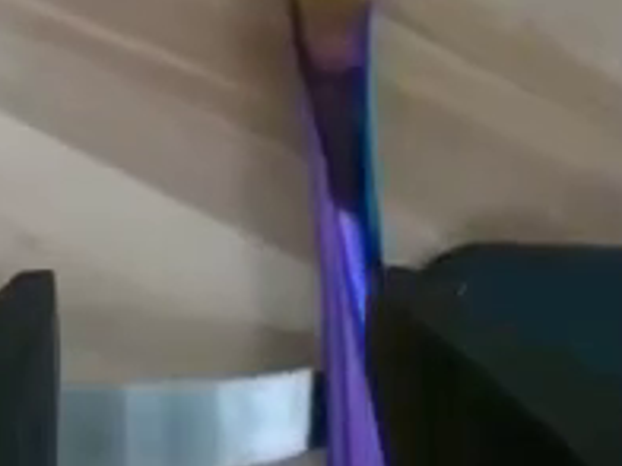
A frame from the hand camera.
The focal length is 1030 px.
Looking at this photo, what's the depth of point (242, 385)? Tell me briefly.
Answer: The distance between the lens and point (242, 385) is 18.2 centimetres.
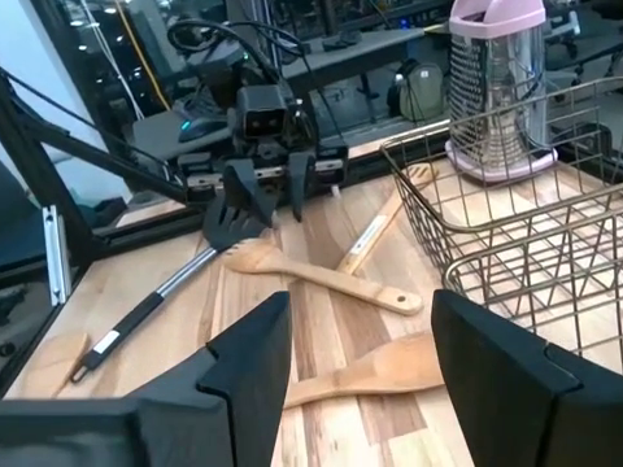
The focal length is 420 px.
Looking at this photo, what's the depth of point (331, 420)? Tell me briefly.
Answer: The distance between the lens and point (331, 420) is 31.6 centimetres.
